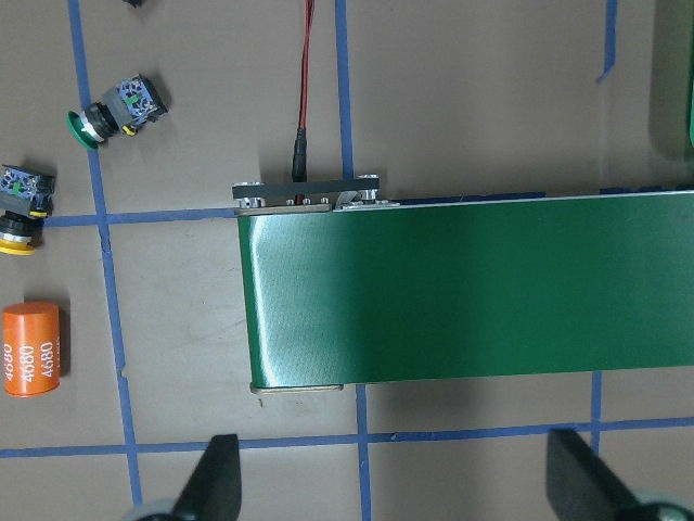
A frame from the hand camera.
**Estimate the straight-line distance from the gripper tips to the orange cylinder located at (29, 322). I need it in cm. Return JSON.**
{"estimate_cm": 43.2}

